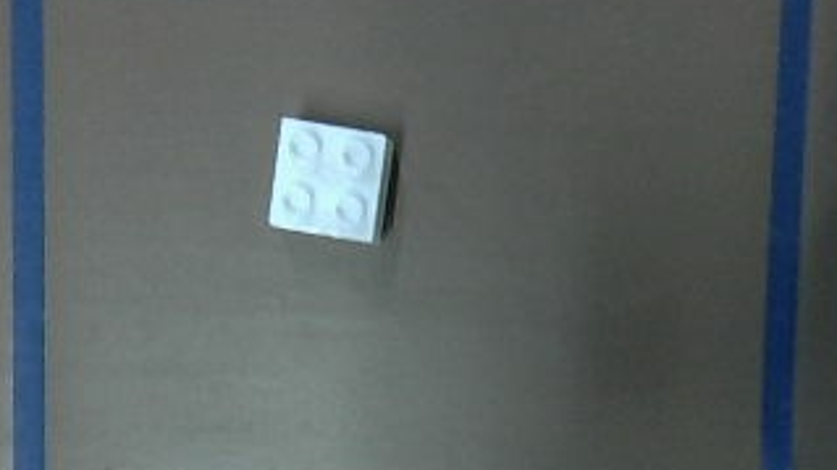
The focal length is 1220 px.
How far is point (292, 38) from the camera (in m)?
0.379
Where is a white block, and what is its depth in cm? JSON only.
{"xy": [331, 169], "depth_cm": 37.0}
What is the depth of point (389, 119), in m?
0.383
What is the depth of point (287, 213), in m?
0.367
